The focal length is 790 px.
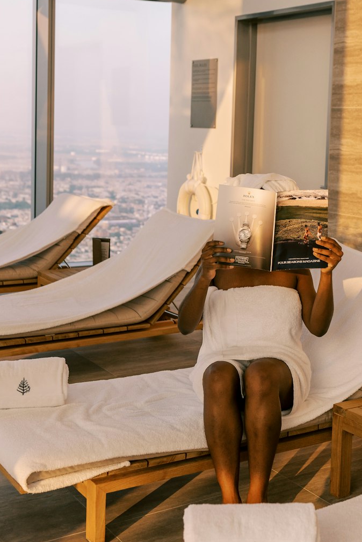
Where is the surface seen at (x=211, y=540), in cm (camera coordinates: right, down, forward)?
(6, 55, 160)

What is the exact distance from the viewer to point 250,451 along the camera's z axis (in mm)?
2385

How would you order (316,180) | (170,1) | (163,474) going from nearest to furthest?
1. (163,474)
2. (316,180)
3. (170,1)

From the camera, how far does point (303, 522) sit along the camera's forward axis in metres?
1.65

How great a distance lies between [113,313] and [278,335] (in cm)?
157

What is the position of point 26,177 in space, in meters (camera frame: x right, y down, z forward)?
(-1.34, -0.81, 6.87)

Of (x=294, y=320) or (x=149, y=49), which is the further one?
(x=149, y=49)

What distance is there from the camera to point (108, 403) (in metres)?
2.70

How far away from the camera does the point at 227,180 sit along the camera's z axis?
302 cm

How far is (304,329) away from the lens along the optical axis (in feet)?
10.3

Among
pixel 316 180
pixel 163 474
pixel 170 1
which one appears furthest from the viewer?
pixel 170 1

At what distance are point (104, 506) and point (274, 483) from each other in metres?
0.74

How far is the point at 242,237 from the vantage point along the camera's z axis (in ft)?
8.38

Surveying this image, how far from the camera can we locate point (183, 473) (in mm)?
2474

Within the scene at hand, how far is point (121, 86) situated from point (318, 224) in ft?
16.3

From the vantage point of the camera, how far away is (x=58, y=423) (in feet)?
8.13

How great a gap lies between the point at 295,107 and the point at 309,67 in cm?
33

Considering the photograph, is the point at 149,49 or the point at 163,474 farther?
the point at 149,49

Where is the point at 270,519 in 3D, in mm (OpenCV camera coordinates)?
(191, 530, 1659)

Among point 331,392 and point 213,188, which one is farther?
point 213,188

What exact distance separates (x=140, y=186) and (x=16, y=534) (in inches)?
208

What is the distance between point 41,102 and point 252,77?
5.96 ft

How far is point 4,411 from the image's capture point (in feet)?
8.47
